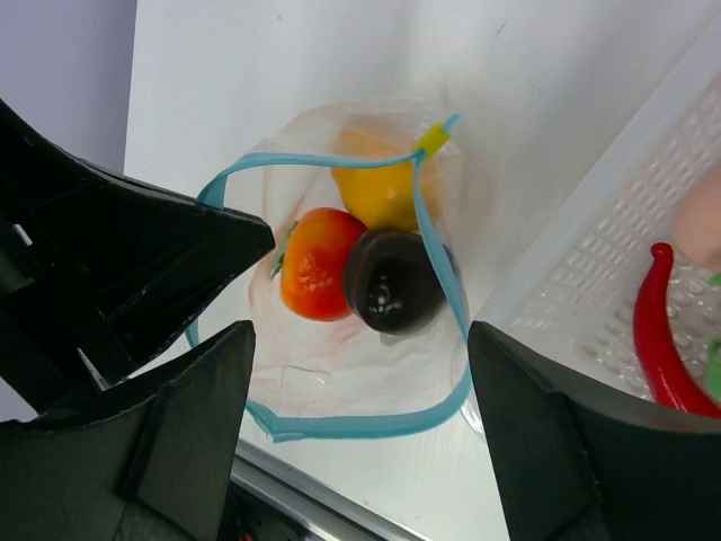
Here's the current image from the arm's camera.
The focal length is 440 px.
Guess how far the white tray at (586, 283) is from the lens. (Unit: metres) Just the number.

0.242

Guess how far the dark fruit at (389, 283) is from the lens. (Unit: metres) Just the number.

0.223

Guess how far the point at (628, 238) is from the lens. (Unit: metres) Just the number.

0.234

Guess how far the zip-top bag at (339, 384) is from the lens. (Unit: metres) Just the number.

0.394

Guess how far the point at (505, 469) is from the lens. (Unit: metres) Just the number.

0.113

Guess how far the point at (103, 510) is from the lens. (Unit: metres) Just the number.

0.065

